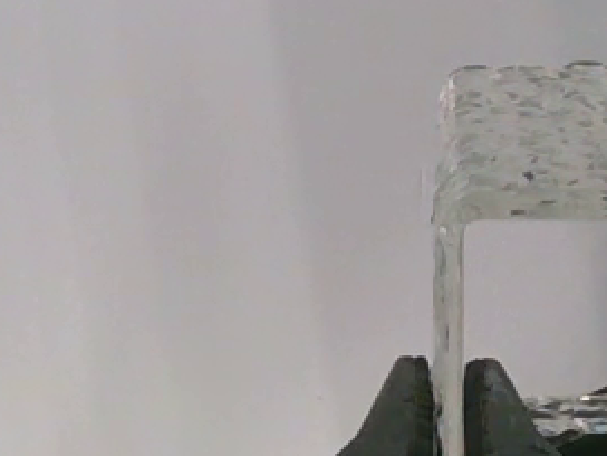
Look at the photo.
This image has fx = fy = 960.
I want to know how far pixel column 416, row 16 is from the camera. In mm, please. Just the number.
=> 859
How far is pixel column 244, row 450 away from pixel column 413, row 262 (mm)? Just the number.
=> 222
Need depth of pixel column 273, row 135 from the camera. In mm, please. Just the number.
=> 872
How far does the camera sit from pixel column 434, row 77 (mm)? Just the number.
=> 852
Estimate the distance between the camera and pixel column 413, row 262. In mm, please. Just the number.
=> 842
how far pixel column 61, row 61 from pixel column 416, row 16
In mm, please. Just the number.
=> 322
the depth at pixel column 244, row 450 (mm)? Just the number.
=> 854
